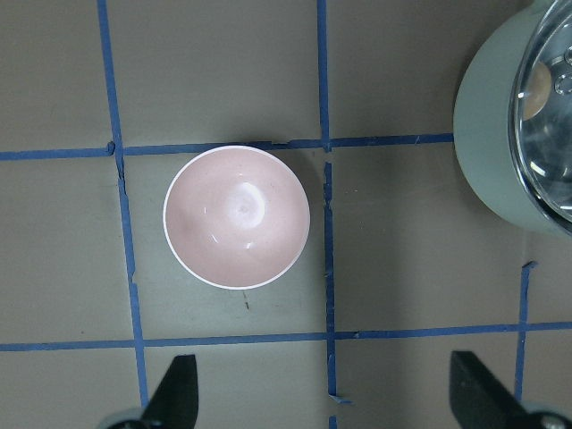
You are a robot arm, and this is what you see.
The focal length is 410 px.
What's the lateral misalignment of the lid relative to the jaws? Give it in meters. 0.246 to the right
Ignoring left-right and up-down, how far ahead of the fingers along the tool axis is the lid? Give it in meters. Leave out the unit. 0.285
